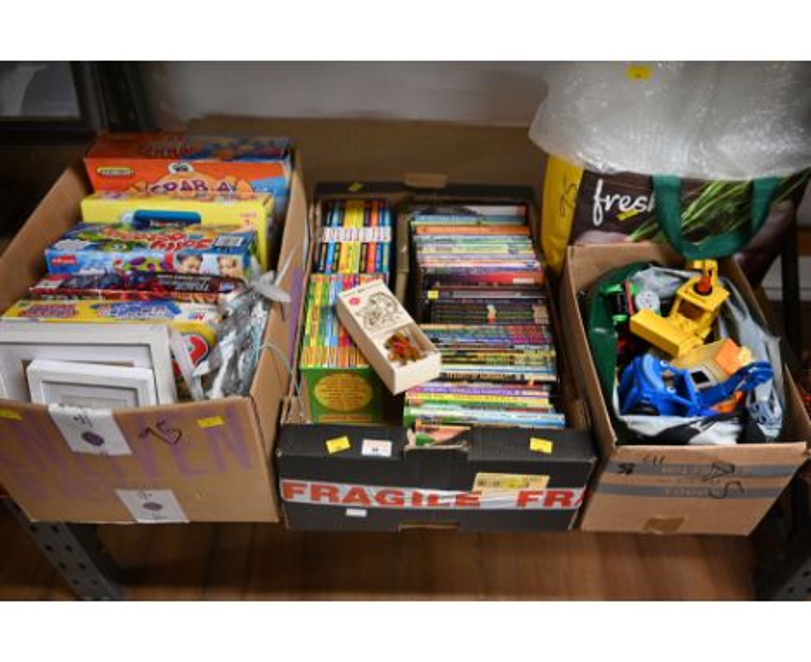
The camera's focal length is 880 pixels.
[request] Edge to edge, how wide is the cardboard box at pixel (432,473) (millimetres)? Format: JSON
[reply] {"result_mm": 375}
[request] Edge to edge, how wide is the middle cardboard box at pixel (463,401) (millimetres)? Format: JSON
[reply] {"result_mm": 356}
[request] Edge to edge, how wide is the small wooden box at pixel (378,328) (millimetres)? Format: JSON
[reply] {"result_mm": 78}
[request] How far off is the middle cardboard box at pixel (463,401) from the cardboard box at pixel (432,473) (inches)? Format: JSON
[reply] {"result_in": 4.5}
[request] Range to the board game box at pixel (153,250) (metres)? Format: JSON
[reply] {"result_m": 1.118}
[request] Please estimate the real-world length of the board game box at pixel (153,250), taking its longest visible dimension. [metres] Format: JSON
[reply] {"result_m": 0.262}
